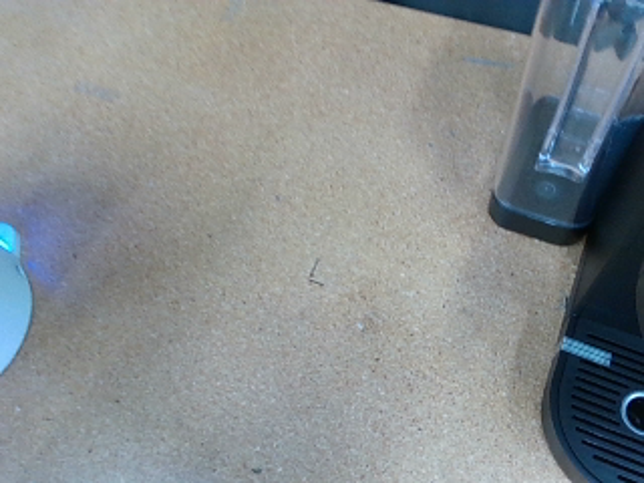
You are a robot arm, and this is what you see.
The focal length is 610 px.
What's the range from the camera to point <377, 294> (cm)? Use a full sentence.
From the lens, point <377, 294> is about 48.2 centimeters away.
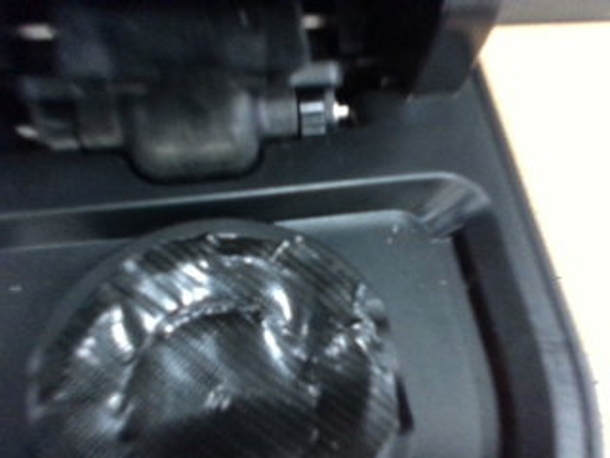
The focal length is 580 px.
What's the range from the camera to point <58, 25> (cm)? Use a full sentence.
From the lens, point <58, 25> is about 7.1 centimeters away.
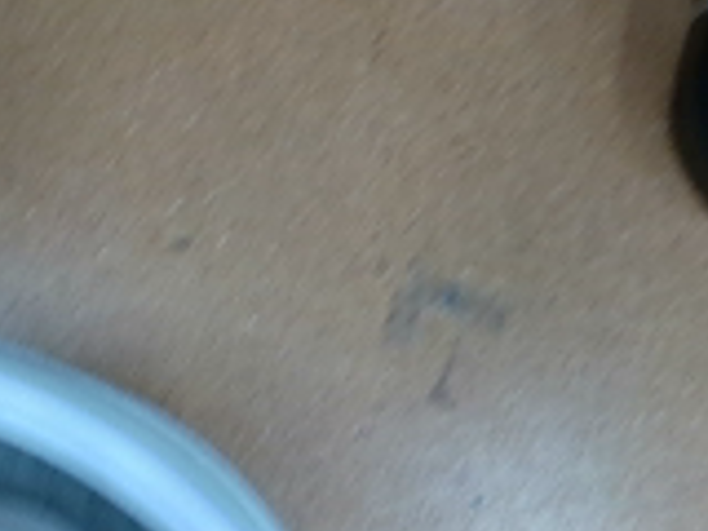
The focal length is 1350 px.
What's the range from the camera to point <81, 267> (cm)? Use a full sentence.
From the lens, point <81, 267> is about 51.4 centimeters away.
